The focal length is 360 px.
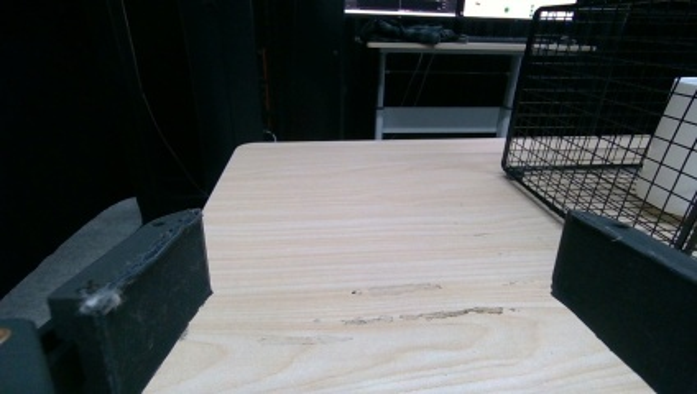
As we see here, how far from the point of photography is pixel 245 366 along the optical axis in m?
0.17

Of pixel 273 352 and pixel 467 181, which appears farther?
pixel 467 181

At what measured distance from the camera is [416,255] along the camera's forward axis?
0.26m

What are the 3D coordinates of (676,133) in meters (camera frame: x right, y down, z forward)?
(0.261, -0.051, 0.282)

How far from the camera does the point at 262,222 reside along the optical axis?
0.30m

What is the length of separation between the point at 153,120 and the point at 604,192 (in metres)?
1.46

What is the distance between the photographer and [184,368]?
174mm

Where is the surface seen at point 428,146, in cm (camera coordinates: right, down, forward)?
(10.9, -6.9, 48.8)

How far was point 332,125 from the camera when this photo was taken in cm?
184.6

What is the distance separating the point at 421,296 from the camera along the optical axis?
0.22 meters

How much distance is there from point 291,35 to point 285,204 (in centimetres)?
156.6

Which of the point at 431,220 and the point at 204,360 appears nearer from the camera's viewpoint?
the point at 204,360

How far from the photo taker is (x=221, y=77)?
4.109ft

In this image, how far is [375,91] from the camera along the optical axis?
203.3cm

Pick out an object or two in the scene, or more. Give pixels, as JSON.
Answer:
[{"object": "cup", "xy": [671, 151]}]

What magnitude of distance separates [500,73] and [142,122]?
1.90 metres

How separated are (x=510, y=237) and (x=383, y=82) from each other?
69.57 inches

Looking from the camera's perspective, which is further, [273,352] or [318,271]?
[318,271]
